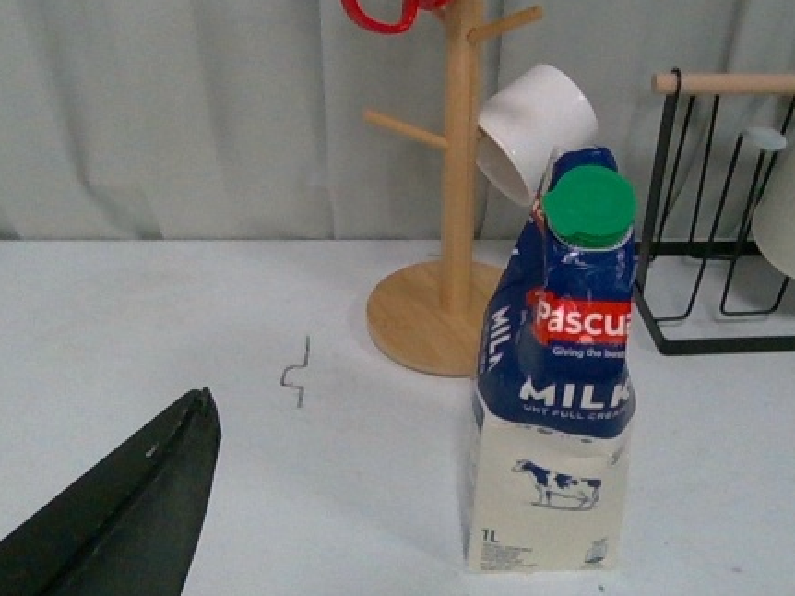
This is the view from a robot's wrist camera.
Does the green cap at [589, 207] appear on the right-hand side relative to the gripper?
Yes.
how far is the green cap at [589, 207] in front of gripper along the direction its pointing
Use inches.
6.1
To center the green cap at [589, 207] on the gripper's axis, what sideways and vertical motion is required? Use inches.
right 1.8, down 2.0
